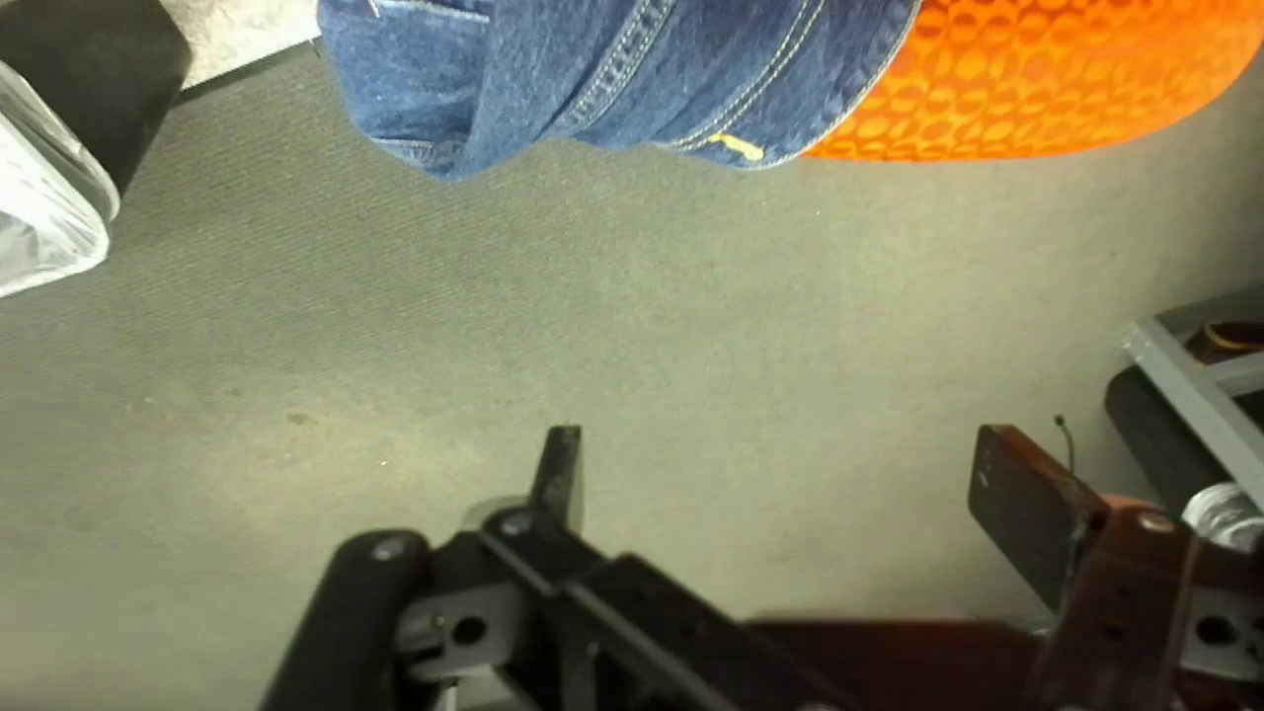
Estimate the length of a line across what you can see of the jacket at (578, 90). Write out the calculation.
Physical size ≈ 24.0 cm
Endpoints: (340, 90), (869, 90)
Size in pixels = 869 - 340 = 529 px
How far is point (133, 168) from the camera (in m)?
1.01
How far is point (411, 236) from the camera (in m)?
1.47
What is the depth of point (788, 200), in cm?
150.4
